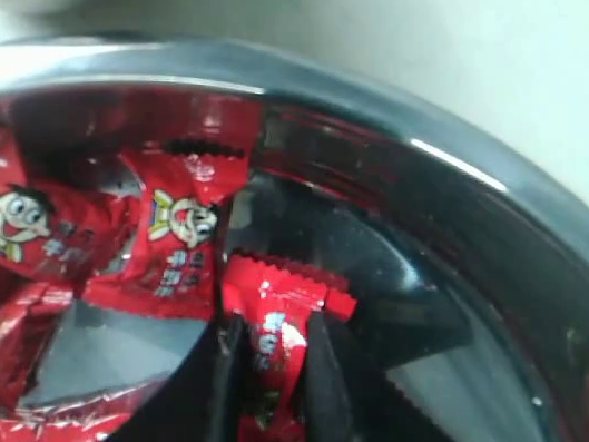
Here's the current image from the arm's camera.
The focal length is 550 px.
Q1. From the camera, how far is pixel column 508, row 224 in mm? Tell me briefly.
A1. Estimated at 95 millimeters.

Q2. At what distance from the camera does pixel column 366, row 204 appear in mm? Tell me briefly.
A2. Around 122 millimeters.

Q3. How far does the camera sit from pixel column 534, row 428 in mm? Tell me briefly.
A3. 133 millimeters from the camera.

Q4. Out of pixel column 371, row 428 and pixel column 105, row 173, which is closer in? Tell me briefly.
A4. I'd say pixel column 371, row 428.

Q5. Distance between pixel column 371, row 428 and pixel column 366, row 204 please
Give it in mm. Tell me briefly.
A5. Looks like 57 millimeters.

Q6. Can you tell if pixel column 31, row 10 is more than 80 millimeters away from the camera?
A6. yes

